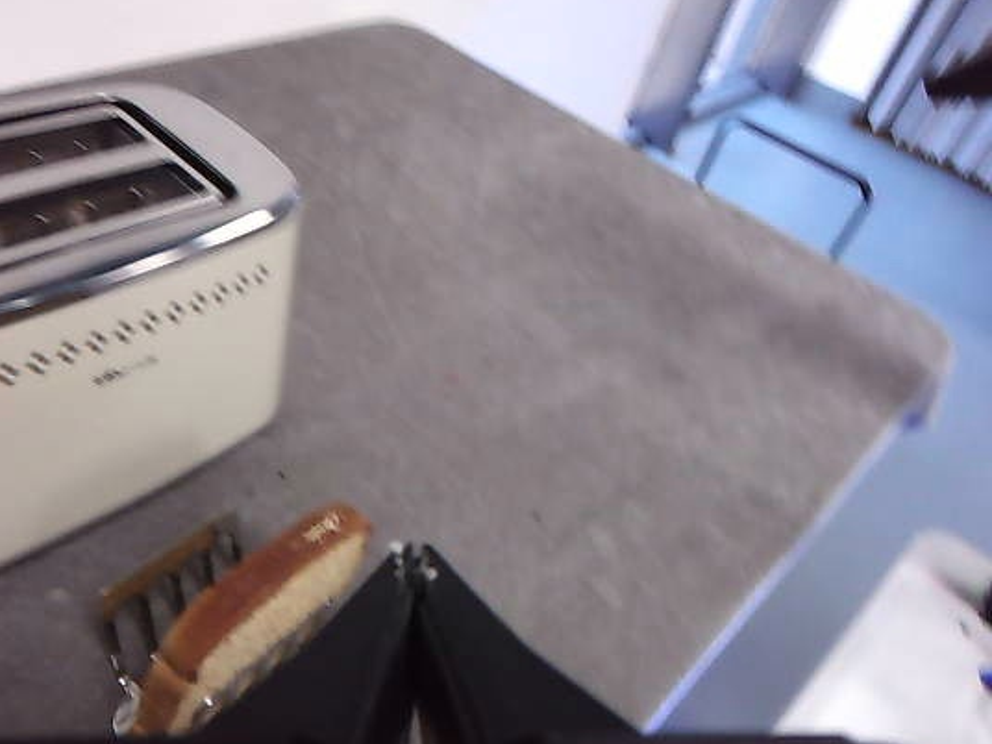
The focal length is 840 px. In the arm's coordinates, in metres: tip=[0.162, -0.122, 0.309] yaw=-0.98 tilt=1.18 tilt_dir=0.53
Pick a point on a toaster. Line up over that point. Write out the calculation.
Toaster: at (37, 313)
Where the gripper would land: below the image
Error right in the image ≈ -0.139 m
Error up in the image ≈ 0.210 m
Image right, in the arm's axes = (cos(yaw), sin(yaw)) = (cos(-0.98), sin(-0.98)) = (0.557, -0.830)
Image up, in the arm's axes = (-sin(yaw), cos(yaw)) = (0.830, 0.557)
Move = error right × image right + error up × image up = -0.139 × (0.557, -0.830) + 0.210 × (0.830, 0.557) = (0.097, 0.232) m
New position = tip + move = (0.162, -0.122) + (0.097, 0.232) = (0.259, 0.110) m
Length of the move = √(0.097² + 0.232²) = 0.251 m
Lined up before moving (within 0.02 m)? 0.251 ≥ 0.02, so no
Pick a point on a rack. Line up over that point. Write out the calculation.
Rack: at (160, 587)
Where the gripper would land: below the image
Error right in the image ≈ -0.098 m
Error up in the image ≈ 0.198 m
Image right, in the arm's axes = (cos(yaw), sin(yaw)) = (cos(-0.98), sin(-0.98)) = (0.557, -0.830)
Image up, in the arm's axes = (-sin(yaw), cos(yaw)) = (0.830, 0.557)
Move = error right × image right + error up × image up = -0.098 × (0.557, -0.830) + 0.198 × (0.830, 0.557) = (0.110, 0.192) m
New position = tip + move = (0.162, -0.122) + (0.110, 0.192) = (0.272, 0.070) m
Length of the move = √(0.110² + 0.192²) = 0.221 m
Lined up before moving (within 0.02 m)? 0.221 ≥ 0.02, so no
